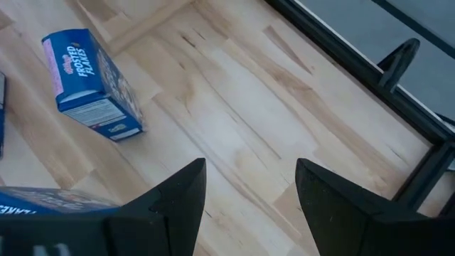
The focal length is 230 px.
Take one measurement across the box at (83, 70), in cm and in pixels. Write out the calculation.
Actual span ≈ 12.0 cm
Endpoints: (68, 30), (110, 139)
Span in pixels = √((110 - 68)² + (139 - 30)²) = 117 px
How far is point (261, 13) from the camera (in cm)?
37.2
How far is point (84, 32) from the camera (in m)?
0.206
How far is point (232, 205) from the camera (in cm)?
28.5
